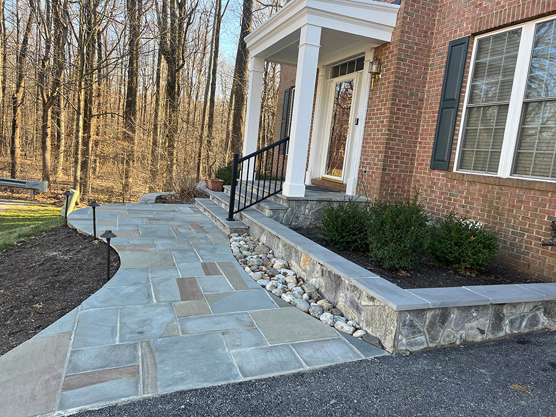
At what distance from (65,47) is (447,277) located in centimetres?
1090

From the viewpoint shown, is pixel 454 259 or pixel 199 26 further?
pixel 199 26

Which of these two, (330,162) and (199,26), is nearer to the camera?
(330,162)

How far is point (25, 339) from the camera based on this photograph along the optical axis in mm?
2248

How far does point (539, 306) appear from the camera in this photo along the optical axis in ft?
9.19

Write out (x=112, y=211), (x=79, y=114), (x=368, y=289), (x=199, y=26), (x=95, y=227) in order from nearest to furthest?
(x=368, y=289) → (x=95, y=227) → (x=112, y=211) → (x=79, y=114) → (x=199, y=26)

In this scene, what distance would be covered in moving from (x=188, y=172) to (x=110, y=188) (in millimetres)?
4499

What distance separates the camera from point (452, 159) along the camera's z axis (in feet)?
15.3

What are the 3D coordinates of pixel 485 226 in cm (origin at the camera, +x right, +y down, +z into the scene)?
(213, 18, 368)

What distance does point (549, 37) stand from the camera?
3.67 metres

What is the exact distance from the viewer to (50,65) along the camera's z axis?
916cm

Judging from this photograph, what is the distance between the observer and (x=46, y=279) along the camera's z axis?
10.4 feet

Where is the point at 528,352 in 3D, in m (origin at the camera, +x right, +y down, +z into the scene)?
(1.77, 1.01, 2.53)

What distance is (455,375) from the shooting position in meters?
2.17

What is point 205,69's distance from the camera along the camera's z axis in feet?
48.4

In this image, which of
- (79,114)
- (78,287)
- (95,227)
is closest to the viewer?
(78,287)

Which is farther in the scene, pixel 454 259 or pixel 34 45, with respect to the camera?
pixel 34 45

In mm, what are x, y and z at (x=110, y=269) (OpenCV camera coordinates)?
(-1625, 598, 3479)

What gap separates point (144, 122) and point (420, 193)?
11.3 meters

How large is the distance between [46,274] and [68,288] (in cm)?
46

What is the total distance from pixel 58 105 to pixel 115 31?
3471mm

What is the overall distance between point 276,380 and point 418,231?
200 cm

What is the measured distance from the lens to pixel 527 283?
11.2 ft
